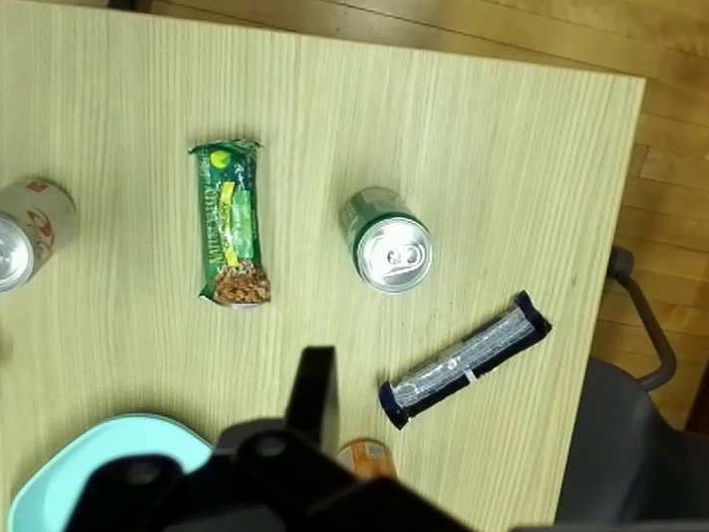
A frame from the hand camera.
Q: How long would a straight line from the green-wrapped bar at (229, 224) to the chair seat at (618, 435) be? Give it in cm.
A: 67.9
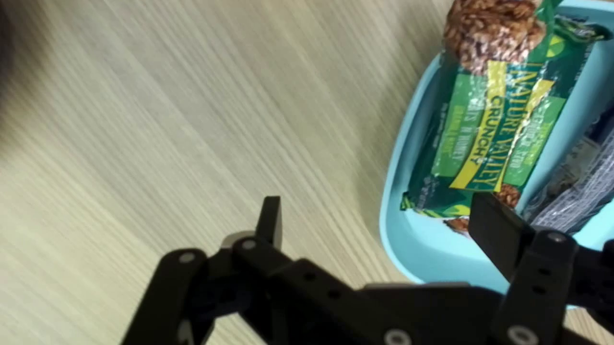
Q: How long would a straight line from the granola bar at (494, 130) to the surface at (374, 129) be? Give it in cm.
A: 6.8
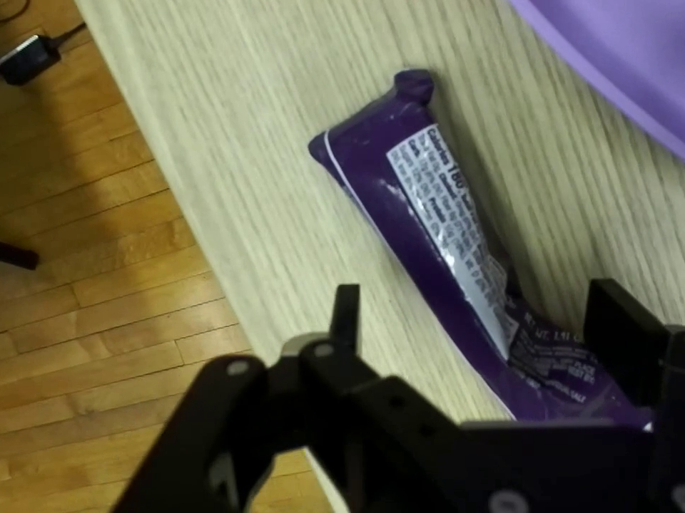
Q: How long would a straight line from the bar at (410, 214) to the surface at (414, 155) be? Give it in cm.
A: 1.7
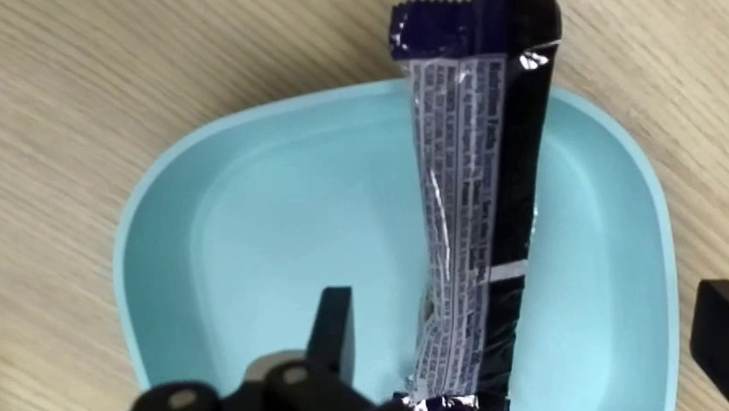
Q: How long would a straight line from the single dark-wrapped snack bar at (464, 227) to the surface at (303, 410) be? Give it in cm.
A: 10.9
